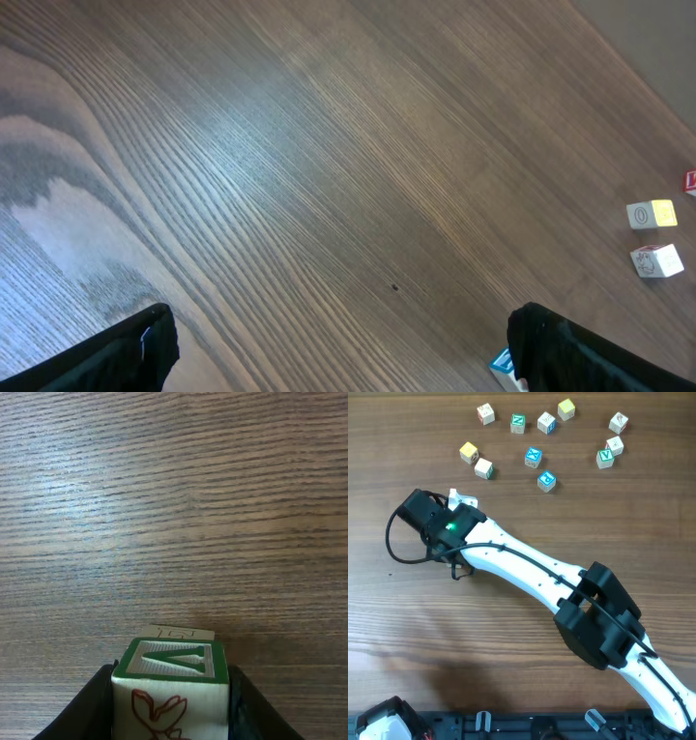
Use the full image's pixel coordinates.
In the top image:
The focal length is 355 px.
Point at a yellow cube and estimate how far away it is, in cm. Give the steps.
Location: (653, 214)
Edges: (650, 200), (653, 228)
Apparent span = √((653 - 650)² + (228 - 200)²) = 28 px
Physical span ≈ 3.2 cm
Depth = focal length × physical span / apparent span = 355 × 3.2 / 28 = 40.6 cm
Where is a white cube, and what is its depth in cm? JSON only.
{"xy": [656, 261], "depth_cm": 38.2}
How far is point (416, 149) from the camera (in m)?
0.378
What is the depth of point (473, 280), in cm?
35.9
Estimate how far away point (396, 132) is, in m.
0.377
